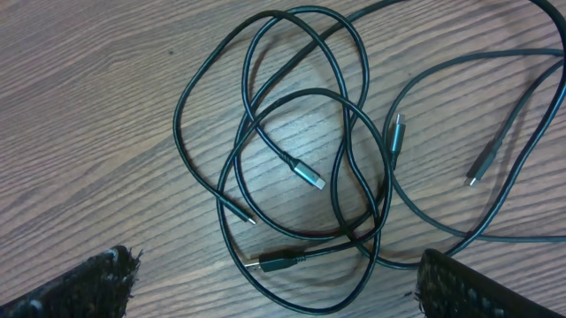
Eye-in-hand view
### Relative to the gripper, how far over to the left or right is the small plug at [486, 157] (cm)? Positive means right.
15.6

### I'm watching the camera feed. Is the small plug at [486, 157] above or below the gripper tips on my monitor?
above

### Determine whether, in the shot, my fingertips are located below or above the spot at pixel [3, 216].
below

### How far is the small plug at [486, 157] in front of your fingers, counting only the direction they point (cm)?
12.6

